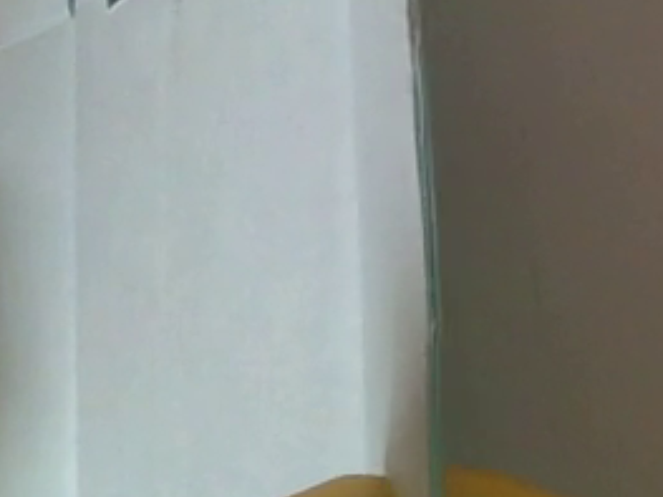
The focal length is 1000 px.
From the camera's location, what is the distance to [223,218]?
6.45 inches

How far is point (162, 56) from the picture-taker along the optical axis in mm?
178

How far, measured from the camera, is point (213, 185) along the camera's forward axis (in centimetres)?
16.6

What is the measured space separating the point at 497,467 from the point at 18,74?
14.2 cm

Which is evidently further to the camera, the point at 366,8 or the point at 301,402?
the point at 301,402

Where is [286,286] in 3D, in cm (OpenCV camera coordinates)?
(-0.7, 0.5, 15.2)

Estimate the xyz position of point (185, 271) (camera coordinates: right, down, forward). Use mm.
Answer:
(-25, 4, 171)

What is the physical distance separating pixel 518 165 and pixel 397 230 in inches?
0.81

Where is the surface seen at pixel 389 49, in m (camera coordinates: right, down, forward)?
(0.007, -0.025, 0.122)

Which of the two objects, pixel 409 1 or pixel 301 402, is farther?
pixel 301 402

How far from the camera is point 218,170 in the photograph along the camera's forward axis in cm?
16.4

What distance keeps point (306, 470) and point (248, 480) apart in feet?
0.046

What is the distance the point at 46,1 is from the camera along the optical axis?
0.692 ft

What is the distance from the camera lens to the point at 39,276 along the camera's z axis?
0.209m

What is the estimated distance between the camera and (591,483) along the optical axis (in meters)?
0.121

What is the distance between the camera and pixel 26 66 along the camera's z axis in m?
0.216

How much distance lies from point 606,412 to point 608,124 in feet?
0.114

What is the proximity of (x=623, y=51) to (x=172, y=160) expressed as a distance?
0.085 metres

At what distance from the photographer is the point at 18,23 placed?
219 millimetres

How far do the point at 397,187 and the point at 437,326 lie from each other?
1.01 inches
